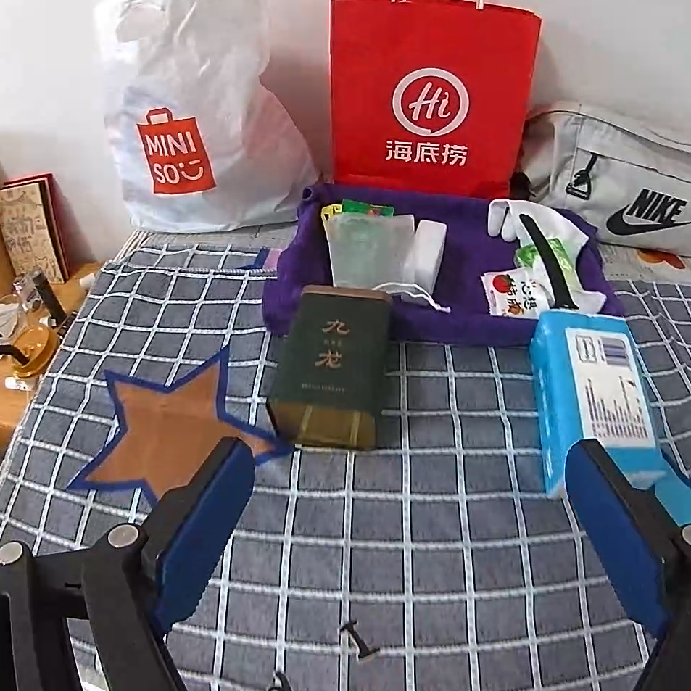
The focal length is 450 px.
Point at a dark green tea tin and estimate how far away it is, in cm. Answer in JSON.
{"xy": [330, 372], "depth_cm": 31.7}
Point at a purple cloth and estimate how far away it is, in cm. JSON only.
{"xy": [287, 299], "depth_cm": 38.8}
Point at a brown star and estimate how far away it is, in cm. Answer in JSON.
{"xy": [164, 437], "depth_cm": 32.5}
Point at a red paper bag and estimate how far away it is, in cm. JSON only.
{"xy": [432, 89], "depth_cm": 44.8}
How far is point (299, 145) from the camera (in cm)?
49.4
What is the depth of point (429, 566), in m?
0.28
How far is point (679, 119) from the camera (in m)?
0.57
